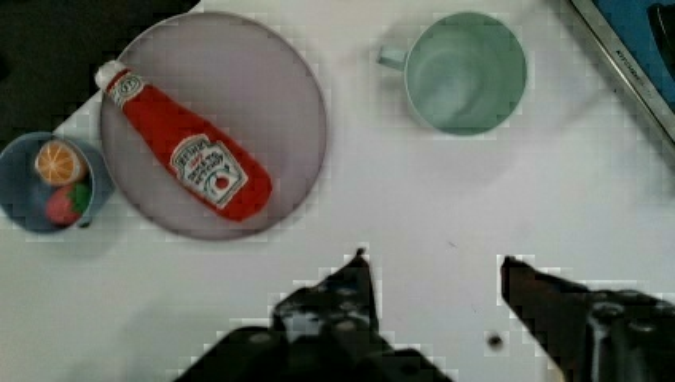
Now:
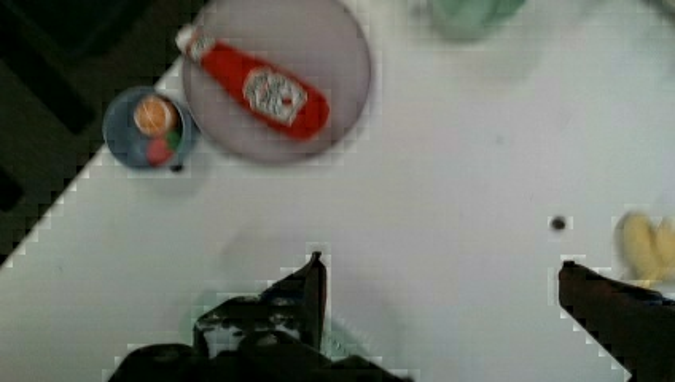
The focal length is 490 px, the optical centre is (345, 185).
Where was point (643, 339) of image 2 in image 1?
on the gripper
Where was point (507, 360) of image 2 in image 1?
hidden
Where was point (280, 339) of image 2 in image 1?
on the gripper
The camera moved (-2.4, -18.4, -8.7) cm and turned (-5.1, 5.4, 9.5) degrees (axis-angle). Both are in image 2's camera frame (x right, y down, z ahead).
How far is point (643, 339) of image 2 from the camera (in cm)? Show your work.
Same point in image 1: it moves with the camera, so can't triangulate
Depth: about 12.9 cm
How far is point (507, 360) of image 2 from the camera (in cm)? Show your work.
Same point in image 1: hidden, so can't triangulate
Depth: about 63.6 cm
